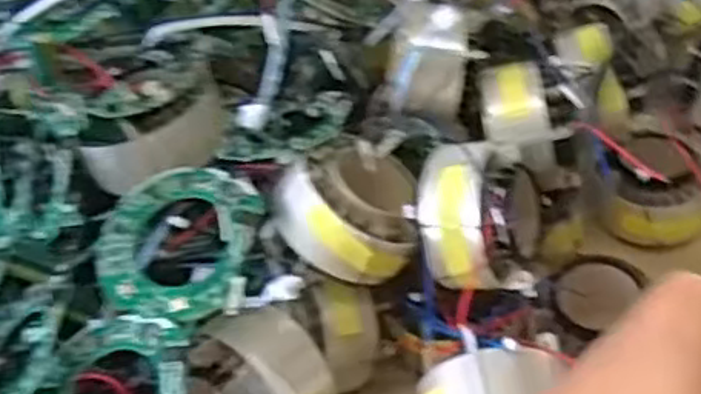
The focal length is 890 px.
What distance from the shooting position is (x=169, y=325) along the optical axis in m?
0.37

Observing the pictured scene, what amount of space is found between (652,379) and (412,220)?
0.17 m

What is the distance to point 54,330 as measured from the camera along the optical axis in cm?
38.3

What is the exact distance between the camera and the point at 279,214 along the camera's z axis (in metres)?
0.39

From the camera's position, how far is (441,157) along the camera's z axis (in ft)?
1.28

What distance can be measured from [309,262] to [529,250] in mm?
97

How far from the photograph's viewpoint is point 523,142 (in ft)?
1.38

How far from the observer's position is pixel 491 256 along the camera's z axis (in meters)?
0.38

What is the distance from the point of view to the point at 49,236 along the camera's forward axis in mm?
409

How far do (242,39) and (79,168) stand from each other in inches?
4.23

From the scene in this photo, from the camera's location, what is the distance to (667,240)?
0.47 meters

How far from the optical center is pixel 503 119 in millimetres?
424

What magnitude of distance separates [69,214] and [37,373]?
0.08 m

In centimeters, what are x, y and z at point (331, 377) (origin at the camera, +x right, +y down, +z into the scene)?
(-0.6, 7.6, 38.8)

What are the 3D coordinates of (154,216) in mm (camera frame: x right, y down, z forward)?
(-81, 7, 400)

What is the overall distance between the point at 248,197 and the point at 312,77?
0.370 feet

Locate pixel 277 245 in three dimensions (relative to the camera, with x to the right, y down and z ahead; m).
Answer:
(-0.030, 0.020, 0.399)
